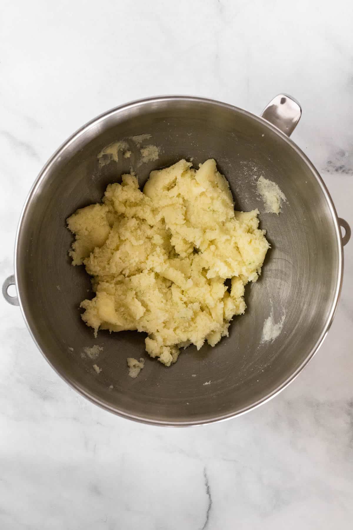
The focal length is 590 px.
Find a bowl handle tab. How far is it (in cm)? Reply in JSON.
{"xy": [283, 113], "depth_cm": 41.7}
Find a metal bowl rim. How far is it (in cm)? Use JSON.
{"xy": [231, 108], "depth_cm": 41.0}
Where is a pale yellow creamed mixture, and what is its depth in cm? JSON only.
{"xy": [168, 258], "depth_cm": 46.7}
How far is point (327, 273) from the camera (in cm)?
43.2
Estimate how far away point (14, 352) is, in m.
0.496
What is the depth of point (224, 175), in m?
0.472
